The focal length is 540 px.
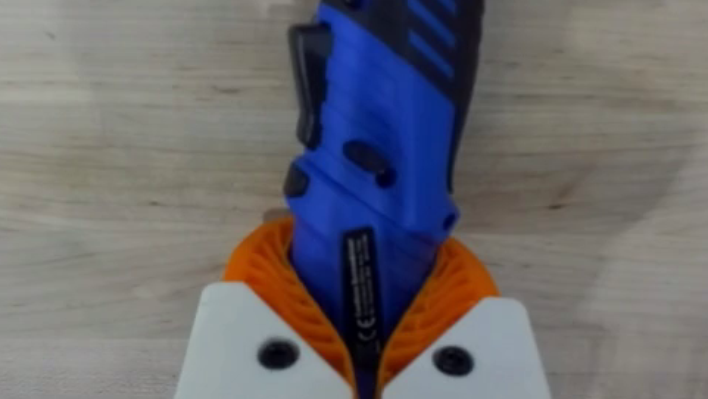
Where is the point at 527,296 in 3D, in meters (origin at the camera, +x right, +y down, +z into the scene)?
(0.070, 0.039, 0.215)

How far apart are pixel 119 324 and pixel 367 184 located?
124 mm

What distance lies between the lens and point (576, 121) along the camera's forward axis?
19.3cm

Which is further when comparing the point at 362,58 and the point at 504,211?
the point at 504,211

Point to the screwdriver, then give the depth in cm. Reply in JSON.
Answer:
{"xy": [379, 152], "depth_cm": 16.3}

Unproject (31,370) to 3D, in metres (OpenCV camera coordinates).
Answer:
(-0.133, 0.071, 0.220)

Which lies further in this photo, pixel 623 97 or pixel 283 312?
pixel 623 97

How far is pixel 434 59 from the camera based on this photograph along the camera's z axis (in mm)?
163

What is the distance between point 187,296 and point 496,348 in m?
0.130

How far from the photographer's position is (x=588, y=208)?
0.669 ft

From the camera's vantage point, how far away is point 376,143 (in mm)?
163

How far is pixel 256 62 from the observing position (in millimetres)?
184

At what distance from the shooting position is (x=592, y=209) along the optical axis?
204mm

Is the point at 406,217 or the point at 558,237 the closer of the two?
the point at 406,217

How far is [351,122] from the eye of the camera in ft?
0.534

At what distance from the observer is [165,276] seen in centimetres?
20.9

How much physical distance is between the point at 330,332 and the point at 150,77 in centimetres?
10.8
